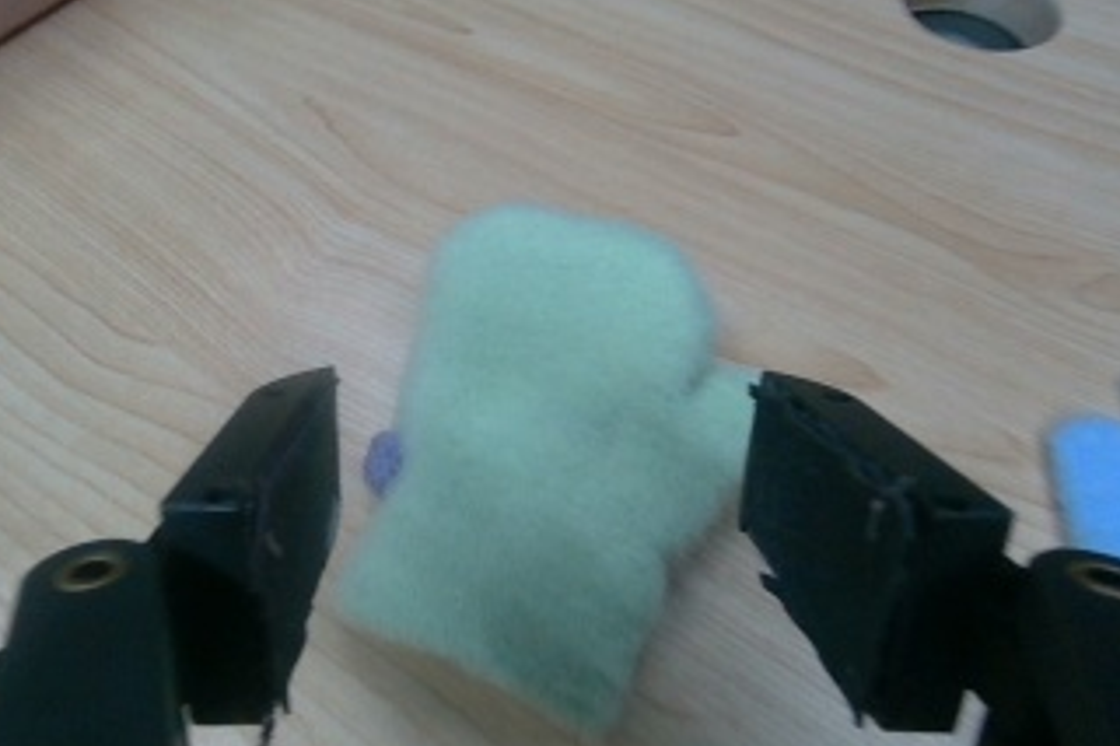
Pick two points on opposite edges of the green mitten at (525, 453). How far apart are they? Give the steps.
Actual size ≈ 7.0 cm
Opposite edges: (401, 417), (720, 510)
Apparent size = √((720 − 401)² + (510 − 417)²) = 332 px
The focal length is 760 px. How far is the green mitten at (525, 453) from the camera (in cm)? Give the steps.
Distance from the camera = focal length × actual size / apparent size = 760 × 7.0 / 332 = 16.0 cm
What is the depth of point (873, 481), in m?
0.07
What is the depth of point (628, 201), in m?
0.22
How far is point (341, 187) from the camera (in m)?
0.23
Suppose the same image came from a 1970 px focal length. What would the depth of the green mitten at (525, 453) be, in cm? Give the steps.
Distance from the camera = focal length × actual size / apparent size = 1970 × 7.0 / 332 = 41.5 cm
